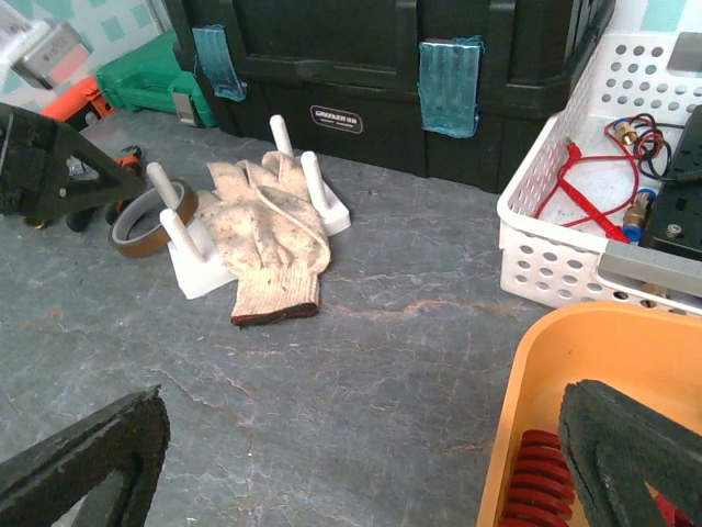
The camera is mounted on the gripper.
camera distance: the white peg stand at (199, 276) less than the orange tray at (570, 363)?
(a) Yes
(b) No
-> (b) No
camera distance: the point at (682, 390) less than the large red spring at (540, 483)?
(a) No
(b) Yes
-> (a) No
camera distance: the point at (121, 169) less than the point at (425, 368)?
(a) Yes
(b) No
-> (b) No
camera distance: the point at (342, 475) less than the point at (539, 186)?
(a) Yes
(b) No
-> (a) Yes
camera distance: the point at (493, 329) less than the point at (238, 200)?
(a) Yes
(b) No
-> (a) Yes
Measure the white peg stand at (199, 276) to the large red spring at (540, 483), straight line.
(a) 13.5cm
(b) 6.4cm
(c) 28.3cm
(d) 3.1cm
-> (c) 28.3cm
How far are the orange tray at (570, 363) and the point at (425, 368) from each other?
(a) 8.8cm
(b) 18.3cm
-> (a) 8.8cm
